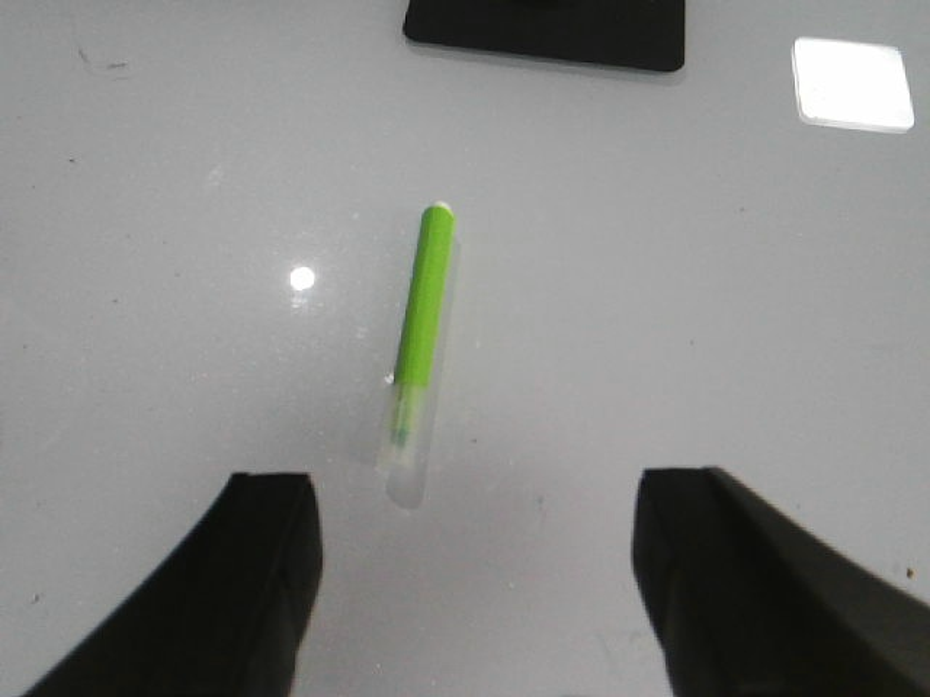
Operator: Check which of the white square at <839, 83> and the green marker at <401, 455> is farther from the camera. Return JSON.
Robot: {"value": "white square"}
